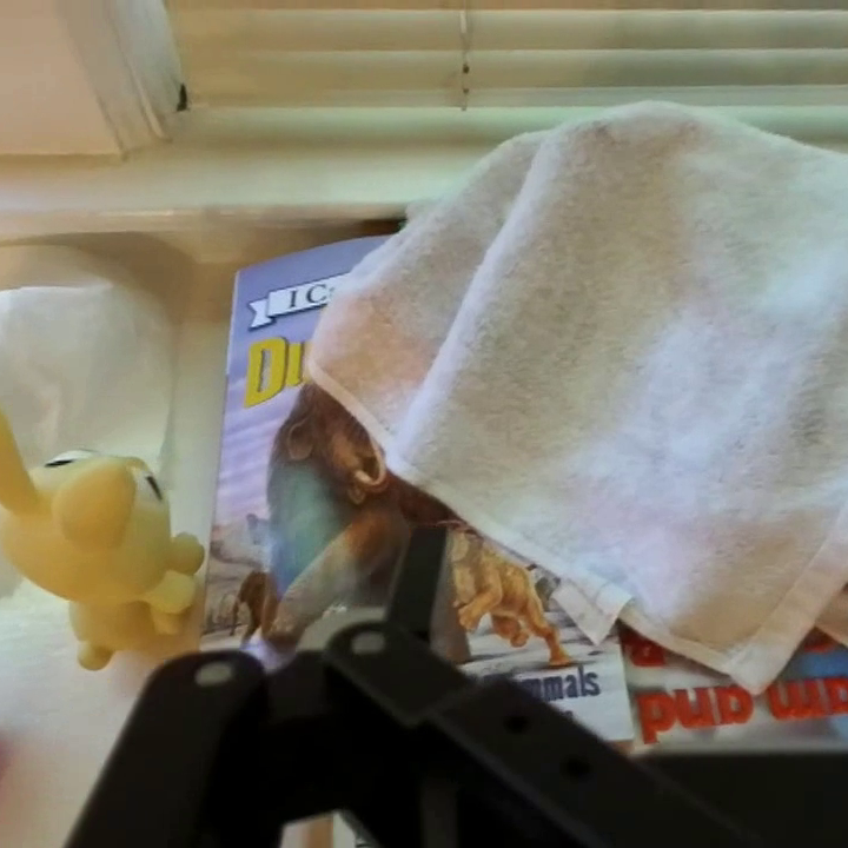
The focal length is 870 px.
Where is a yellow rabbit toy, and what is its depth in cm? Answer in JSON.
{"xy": [90, 543], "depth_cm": 26.3}
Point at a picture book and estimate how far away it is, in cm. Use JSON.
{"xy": [315, 510], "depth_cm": 32.0}
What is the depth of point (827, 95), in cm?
41.8
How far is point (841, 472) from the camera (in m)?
0.291
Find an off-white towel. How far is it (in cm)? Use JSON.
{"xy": [655, 349], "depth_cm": 32.2}
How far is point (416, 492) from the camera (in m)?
0.318
